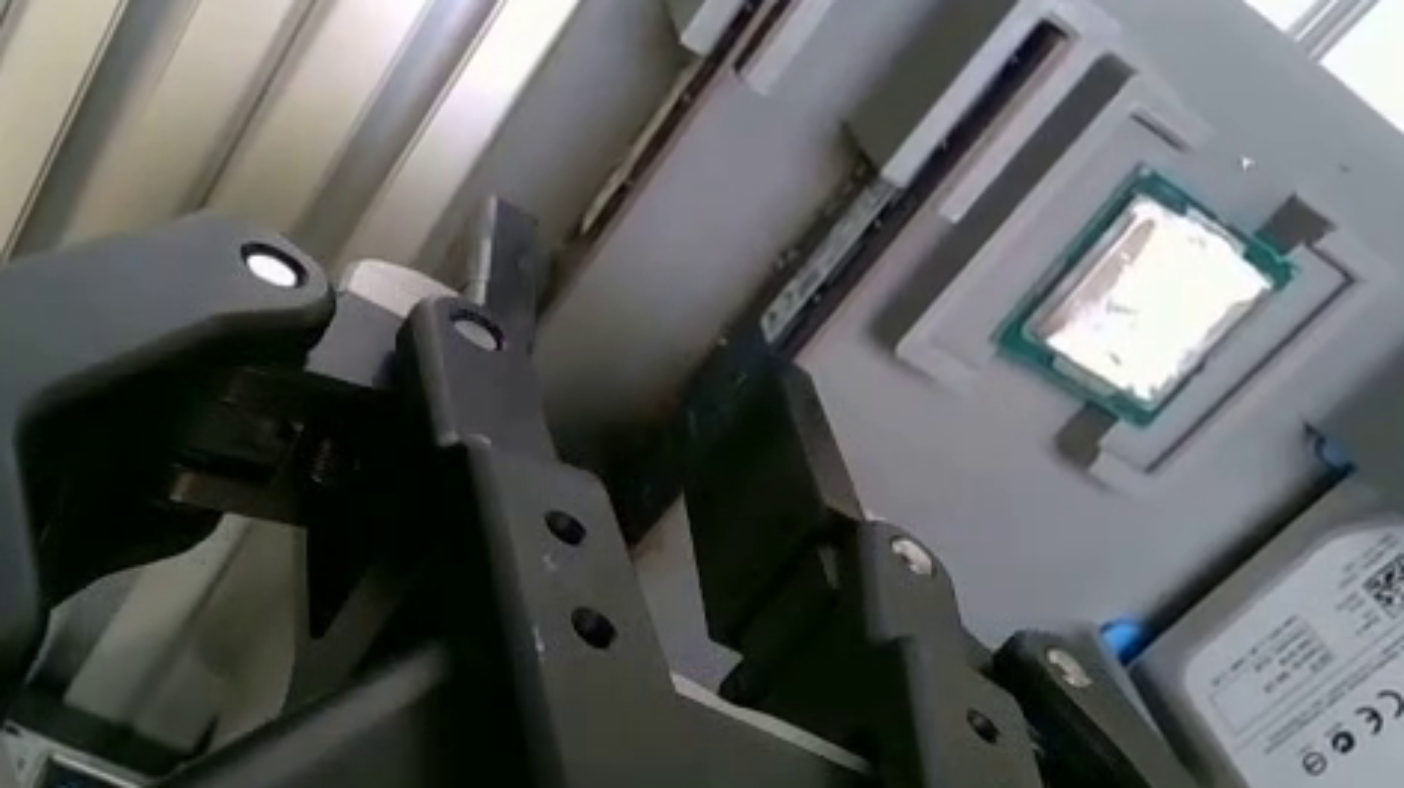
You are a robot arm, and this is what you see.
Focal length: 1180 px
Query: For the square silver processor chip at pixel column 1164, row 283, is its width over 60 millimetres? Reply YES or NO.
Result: NO
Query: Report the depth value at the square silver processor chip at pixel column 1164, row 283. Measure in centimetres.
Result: Estimated at 19 centimetres.
